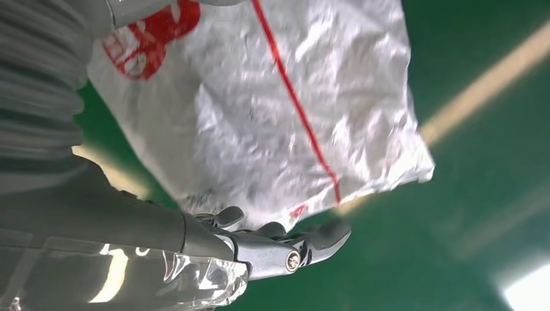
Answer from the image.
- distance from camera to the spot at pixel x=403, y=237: 37 centimeters
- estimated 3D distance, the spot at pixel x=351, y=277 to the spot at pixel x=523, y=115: 30 centimeters
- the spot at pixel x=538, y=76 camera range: 32 centimeters
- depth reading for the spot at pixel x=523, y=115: 33 centimeters
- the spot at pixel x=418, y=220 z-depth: 36 centimeters
